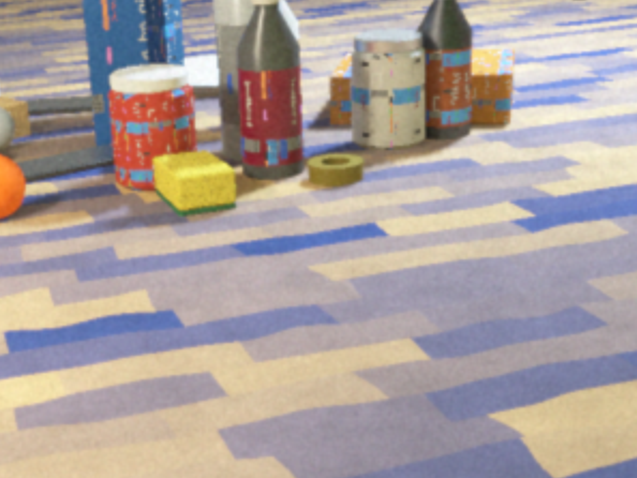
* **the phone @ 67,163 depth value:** 4 ft
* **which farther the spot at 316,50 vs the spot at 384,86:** the spot at 316,50
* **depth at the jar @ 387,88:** 4 ft
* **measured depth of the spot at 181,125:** 4 ft
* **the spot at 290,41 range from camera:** 4 ft
